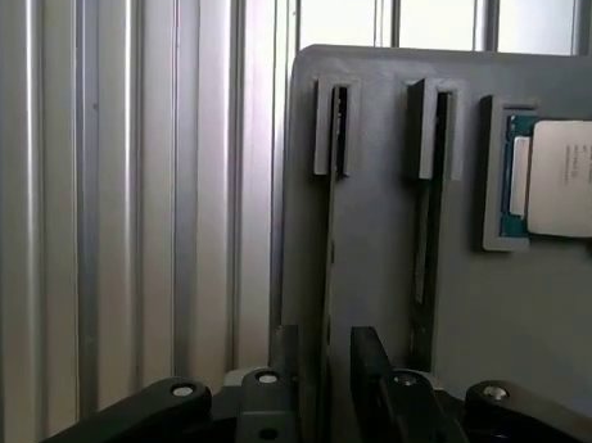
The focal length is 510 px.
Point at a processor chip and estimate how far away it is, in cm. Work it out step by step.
Pixel: (581, 184)
Edge pixels: (578, 236), (585, 121)
Size in pixels = √((585 − 578)² + (236 − 121)²) = 115 px
Actual size ≈ 4.2 cm
Distance = focal length × actual size / size in pixels = 510 × 4.2 / 115 = 18.6 cm
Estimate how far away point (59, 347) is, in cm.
21.2
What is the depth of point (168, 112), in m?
0.208
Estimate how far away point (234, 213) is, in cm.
21.0
